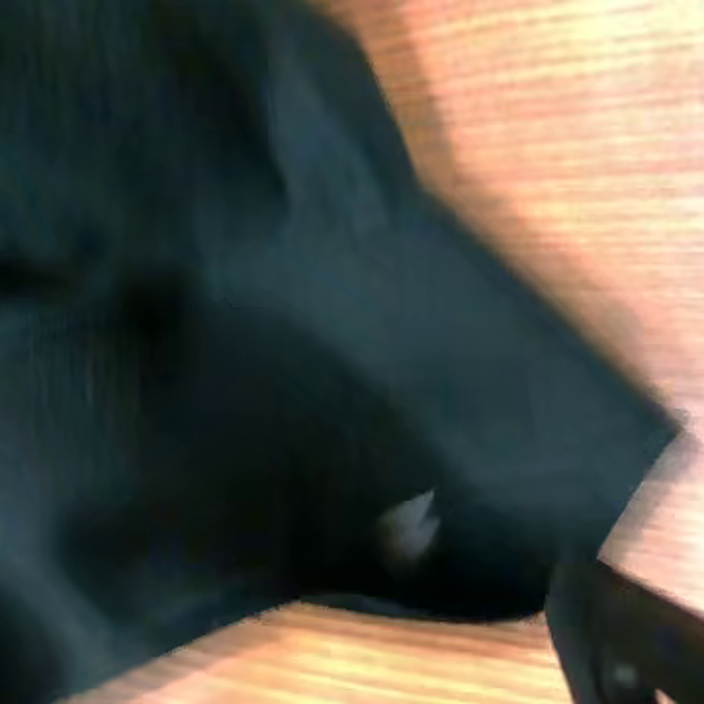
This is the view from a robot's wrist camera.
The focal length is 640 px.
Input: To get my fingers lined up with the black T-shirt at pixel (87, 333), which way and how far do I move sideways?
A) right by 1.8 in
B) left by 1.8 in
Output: B
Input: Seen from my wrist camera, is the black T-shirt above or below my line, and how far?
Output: up by 0.3 in
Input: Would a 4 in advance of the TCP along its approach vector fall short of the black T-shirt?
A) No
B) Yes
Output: A
